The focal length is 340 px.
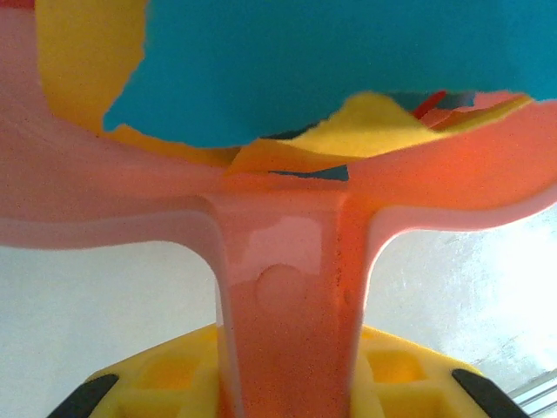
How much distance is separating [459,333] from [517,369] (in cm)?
8.0

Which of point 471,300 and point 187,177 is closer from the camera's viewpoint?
point 187,177

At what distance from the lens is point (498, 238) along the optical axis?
0.478ft

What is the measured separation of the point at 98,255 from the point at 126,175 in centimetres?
5.3

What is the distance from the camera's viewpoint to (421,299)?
155 mm

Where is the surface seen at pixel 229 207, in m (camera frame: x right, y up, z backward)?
(-0.009, 0.000, -0.060)

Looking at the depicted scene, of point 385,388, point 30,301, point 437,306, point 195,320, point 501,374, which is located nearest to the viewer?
point 385,388

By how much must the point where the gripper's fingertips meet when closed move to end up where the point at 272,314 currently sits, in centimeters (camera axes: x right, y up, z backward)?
(-0.3, 1.5, 3.0)

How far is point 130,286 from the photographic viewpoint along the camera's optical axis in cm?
11.4

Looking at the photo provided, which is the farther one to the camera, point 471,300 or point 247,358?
point 471,300

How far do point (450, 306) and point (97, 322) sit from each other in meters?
0.15

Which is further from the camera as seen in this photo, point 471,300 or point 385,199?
point 471,300

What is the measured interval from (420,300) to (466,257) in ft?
0.09

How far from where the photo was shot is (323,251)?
0.207 feet

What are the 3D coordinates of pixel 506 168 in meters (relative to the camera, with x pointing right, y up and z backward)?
(0.046, 0.008, -0.069)

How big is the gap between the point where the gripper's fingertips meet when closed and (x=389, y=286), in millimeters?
69

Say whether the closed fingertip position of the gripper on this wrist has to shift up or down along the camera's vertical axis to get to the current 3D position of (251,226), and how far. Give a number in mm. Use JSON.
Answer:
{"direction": "up", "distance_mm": 32}

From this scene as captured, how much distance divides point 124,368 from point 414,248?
110 millimetres

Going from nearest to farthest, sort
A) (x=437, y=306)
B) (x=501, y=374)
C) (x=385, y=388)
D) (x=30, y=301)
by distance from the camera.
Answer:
(x=385, y=388) → (x=30, y=301) → (x=437, y=306) → (x=501, y=374)

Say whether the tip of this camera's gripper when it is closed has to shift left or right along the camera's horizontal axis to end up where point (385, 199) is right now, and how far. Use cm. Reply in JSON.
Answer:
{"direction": "right", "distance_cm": 1.9}

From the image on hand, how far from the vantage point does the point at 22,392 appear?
12.7cm

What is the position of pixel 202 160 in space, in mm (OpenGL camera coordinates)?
(-14, 9, -65)

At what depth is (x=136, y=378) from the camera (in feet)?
0.21

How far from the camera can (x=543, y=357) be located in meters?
0.22

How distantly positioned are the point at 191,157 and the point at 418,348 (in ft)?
0.20

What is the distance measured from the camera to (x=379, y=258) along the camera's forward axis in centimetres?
13.5

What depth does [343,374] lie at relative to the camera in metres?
0.07
